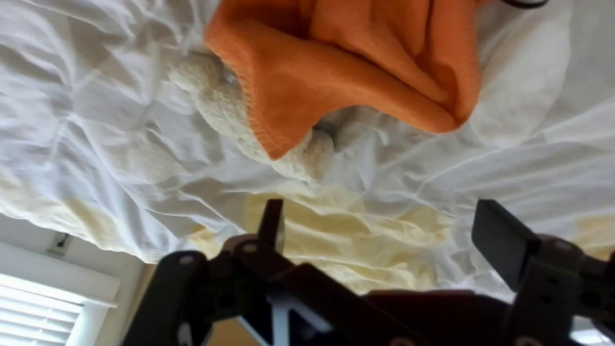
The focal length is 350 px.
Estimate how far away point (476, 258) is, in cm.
67.1
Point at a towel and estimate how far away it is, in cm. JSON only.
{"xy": [288, 81], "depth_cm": 28.7}
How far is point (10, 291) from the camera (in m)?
1.580
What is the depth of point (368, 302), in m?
0.082
